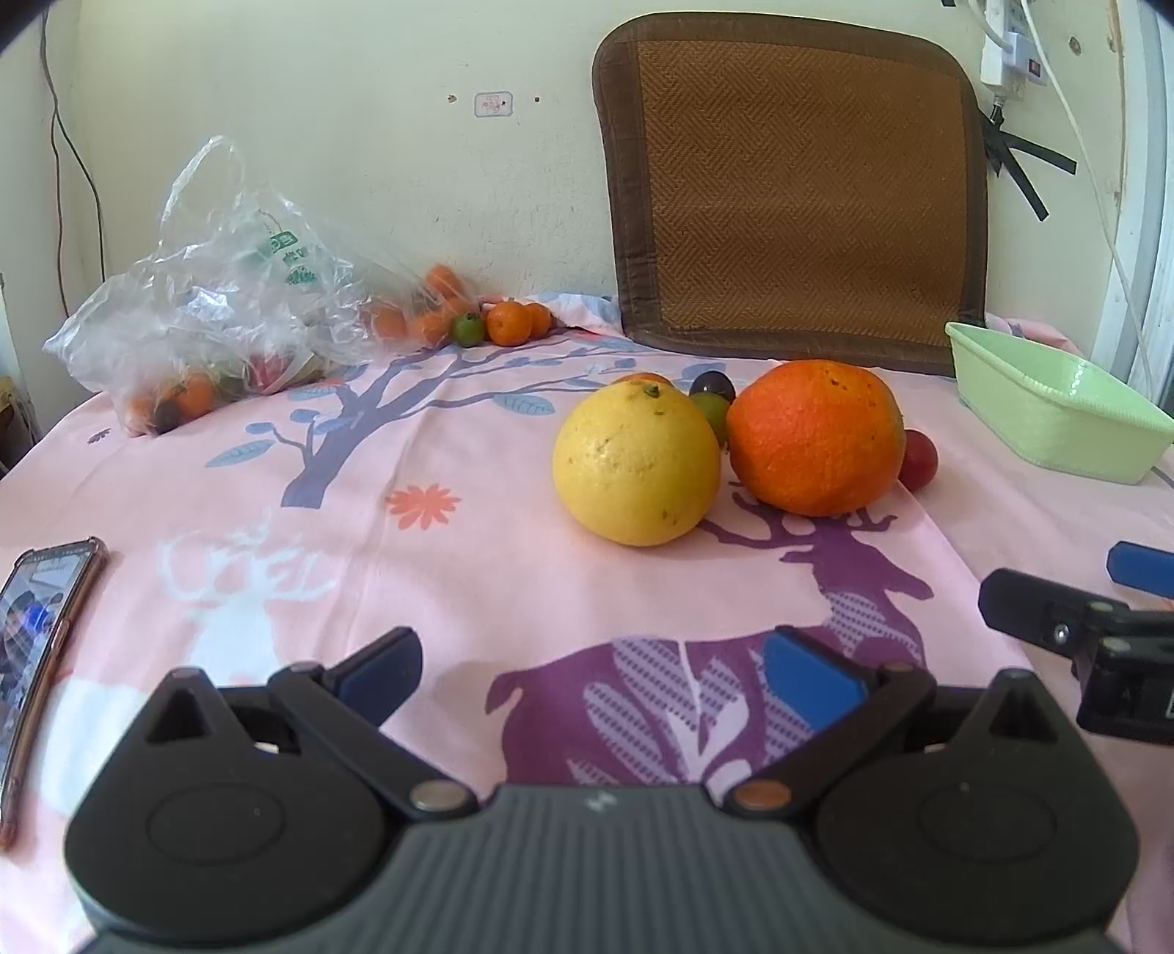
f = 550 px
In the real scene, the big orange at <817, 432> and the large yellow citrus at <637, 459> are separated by 6.8 cm, point to point.
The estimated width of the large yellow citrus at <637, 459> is 6.1 cm.
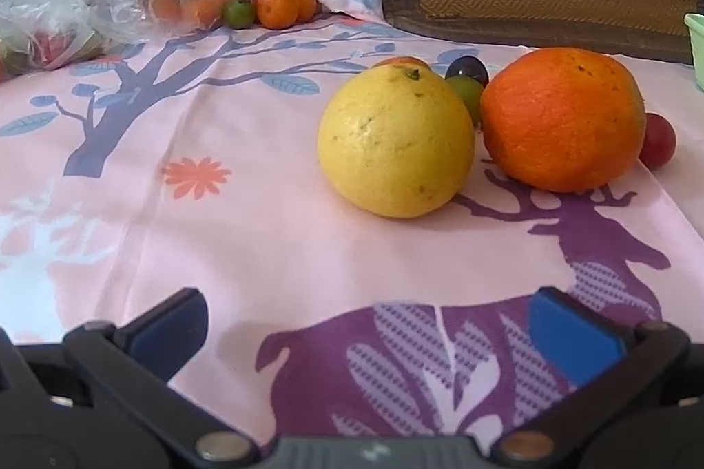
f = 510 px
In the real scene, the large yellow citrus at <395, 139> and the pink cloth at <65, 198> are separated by 15.5 cm, point to point.
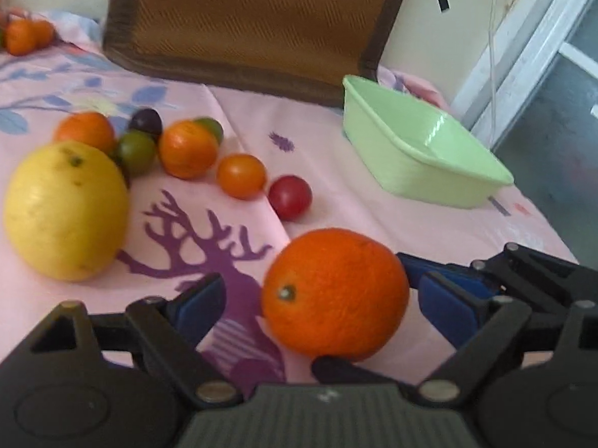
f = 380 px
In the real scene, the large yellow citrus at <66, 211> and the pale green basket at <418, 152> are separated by 25.7 cm, point to point.
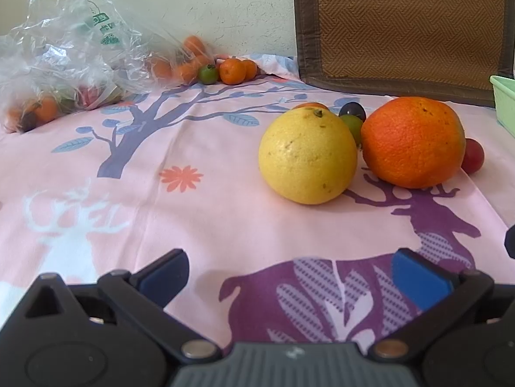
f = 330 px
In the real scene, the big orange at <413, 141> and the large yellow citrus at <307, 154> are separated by 6.9 cm, point to point.
